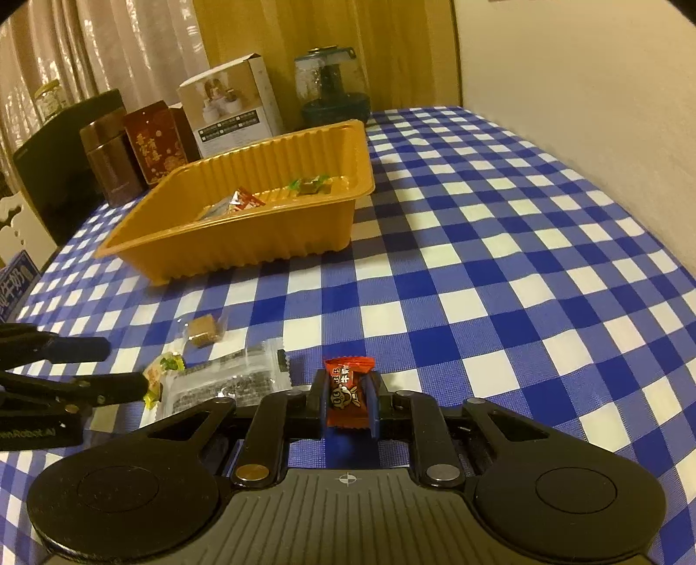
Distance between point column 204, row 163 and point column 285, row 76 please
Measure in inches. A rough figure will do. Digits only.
12
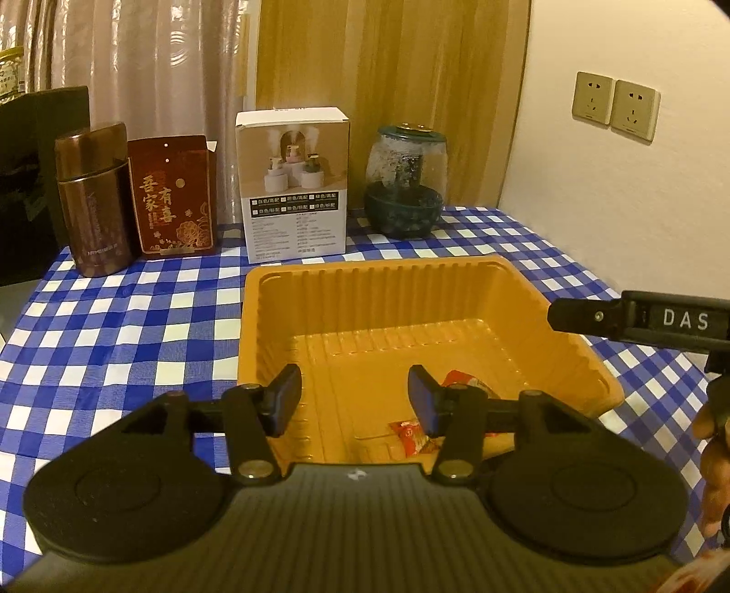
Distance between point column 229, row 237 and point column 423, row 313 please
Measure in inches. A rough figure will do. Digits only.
12
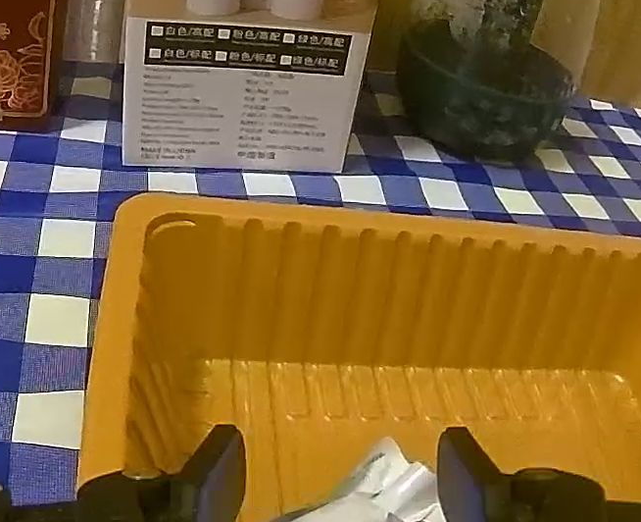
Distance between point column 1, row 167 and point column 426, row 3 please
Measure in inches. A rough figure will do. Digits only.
11
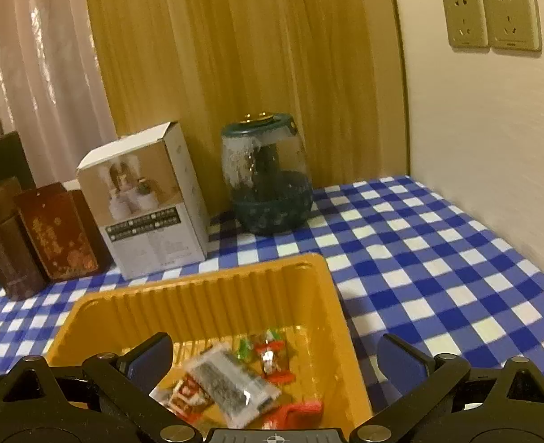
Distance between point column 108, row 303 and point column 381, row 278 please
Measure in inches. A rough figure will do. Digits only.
12
